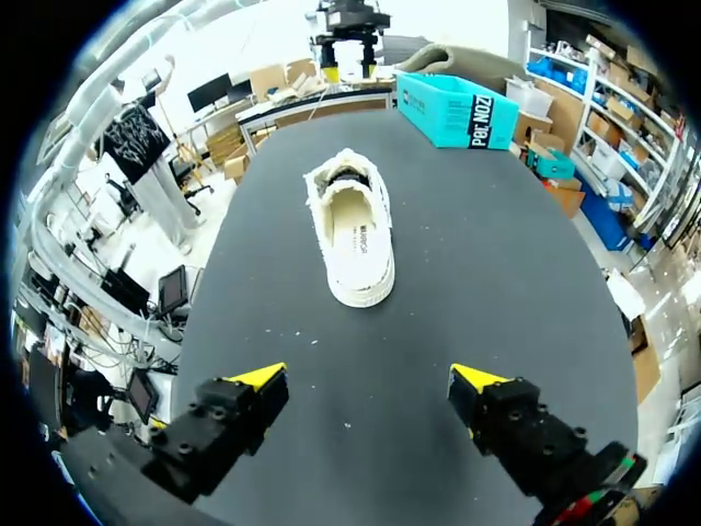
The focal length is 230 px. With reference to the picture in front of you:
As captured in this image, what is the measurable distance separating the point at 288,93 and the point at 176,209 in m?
1.301

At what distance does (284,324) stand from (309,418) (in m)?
0.112

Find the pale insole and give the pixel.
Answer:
(359, 230)

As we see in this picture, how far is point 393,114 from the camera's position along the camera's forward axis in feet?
2.002

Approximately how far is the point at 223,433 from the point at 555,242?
450mm

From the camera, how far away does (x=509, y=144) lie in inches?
17.15

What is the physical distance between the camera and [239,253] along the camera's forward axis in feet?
1.078

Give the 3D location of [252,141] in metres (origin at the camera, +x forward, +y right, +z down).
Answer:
(1.166, -0.740, -0.906)

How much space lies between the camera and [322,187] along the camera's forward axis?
0.836ft

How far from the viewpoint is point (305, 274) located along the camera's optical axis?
29.3 cm

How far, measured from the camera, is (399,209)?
342 mm

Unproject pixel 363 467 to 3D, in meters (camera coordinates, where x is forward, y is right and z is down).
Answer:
(0.169, -0.003, 0.180)

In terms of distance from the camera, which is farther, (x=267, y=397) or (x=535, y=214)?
(x=535, y=214)

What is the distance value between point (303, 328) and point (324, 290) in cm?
5.3

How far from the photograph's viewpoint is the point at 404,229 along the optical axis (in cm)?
31.9

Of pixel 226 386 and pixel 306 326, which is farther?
pixel 306 326

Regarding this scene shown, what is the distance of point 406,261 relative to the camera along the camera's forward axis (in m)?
0.289

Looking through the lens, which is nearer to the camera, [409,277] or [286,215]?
[409,277]
